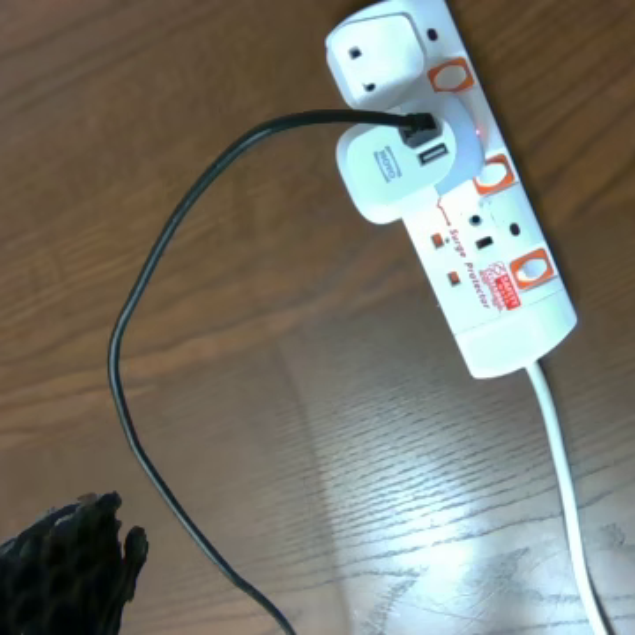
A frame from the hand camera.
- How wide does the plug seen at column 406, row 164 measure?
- about 40mm
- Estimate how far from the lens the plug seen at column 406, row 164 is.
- about 274mm
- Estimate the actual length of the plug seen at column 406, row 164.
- about 67mm
